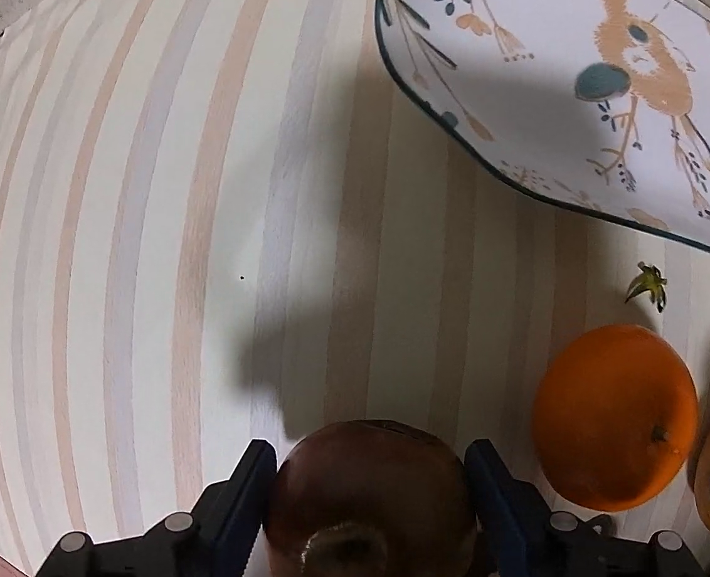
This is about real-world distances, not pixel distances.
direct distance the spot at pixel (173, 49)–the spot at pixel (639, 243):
0.17 m
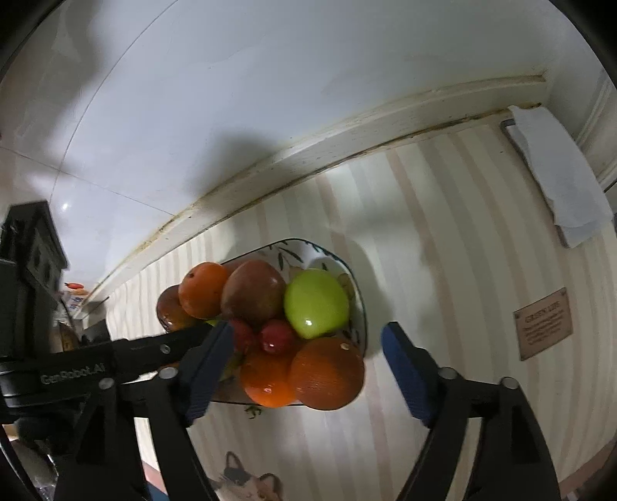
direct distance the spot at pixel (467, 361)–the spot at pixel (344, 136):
0.24 m
